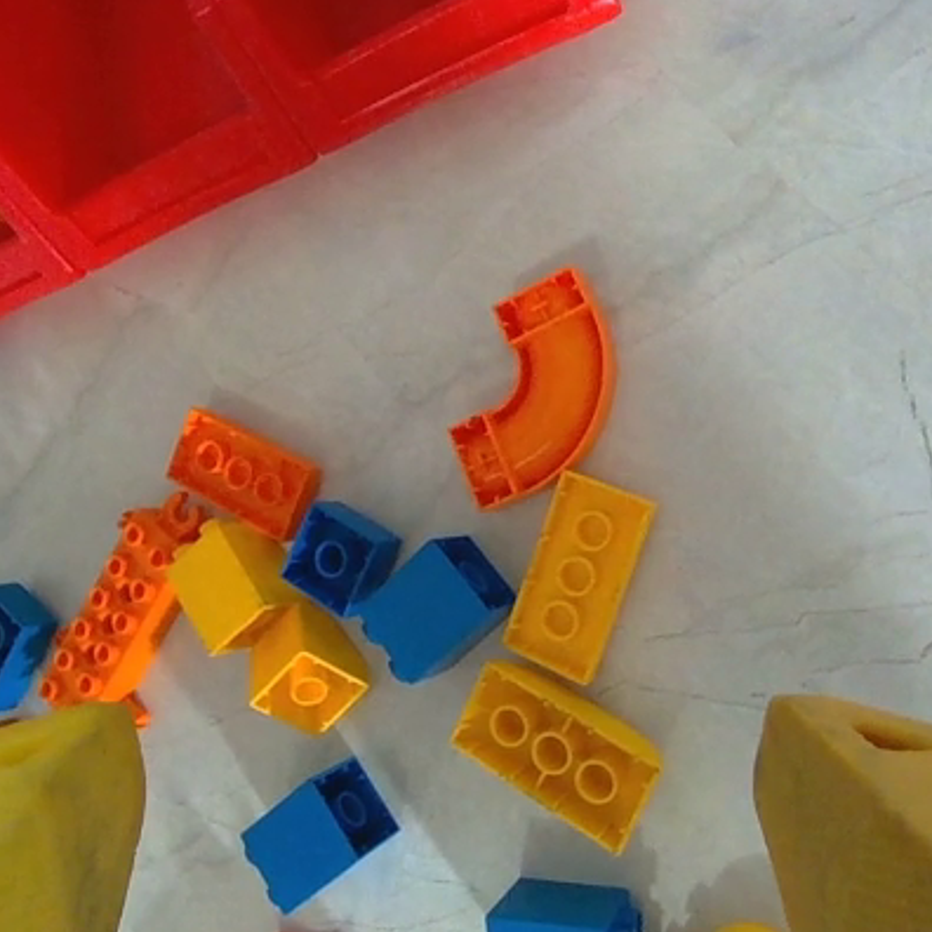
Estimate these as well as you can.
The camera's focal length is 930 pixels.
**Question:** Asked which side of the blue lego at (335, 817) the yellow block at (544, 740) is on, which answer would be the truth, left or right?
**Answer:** right

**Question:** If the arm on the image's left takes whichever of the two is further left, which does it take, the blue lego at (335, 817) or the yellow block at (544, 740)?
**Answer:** the blue lego

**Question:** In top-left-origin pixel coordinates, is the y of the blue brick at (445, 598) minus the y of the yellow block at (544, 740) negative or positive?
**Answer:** negative

